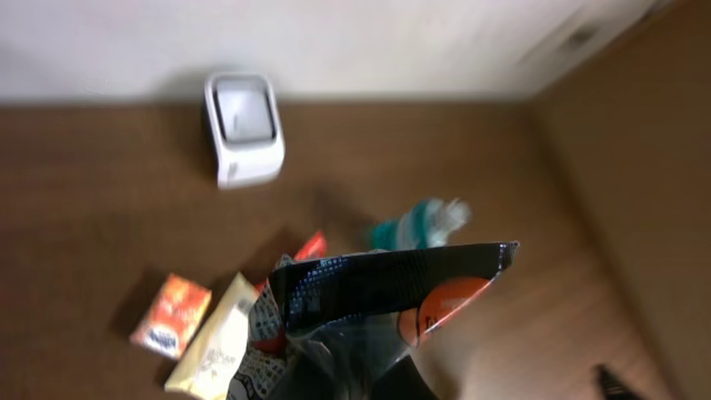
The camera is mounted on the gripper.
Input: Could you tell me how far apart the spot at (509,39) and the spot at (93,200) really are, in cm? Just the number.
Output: 69.4
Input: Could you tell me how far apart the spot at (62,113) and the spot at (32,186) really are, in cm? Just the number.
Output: 9.9
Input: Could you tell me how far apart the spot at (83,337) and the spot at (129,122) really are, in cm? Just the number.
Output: 26.4
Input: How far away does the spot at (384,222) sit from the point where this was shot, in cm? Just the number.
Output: 55.2
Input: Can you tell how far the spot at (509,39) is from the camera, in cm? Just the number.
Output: 65.1
